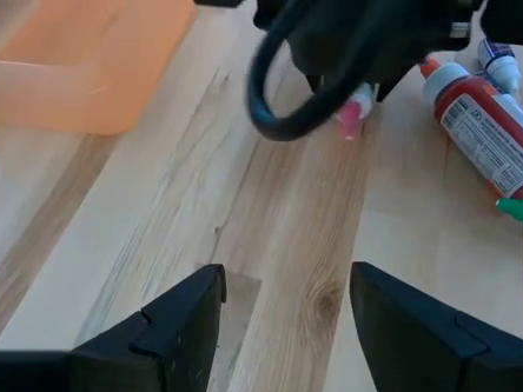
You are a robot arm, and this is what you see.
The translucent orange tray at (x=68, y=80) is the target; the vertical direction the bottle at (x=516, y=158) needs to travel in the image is up.
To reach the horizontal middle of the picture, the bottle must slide left.
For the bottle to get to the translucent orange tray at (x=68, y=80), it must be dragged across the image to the left.
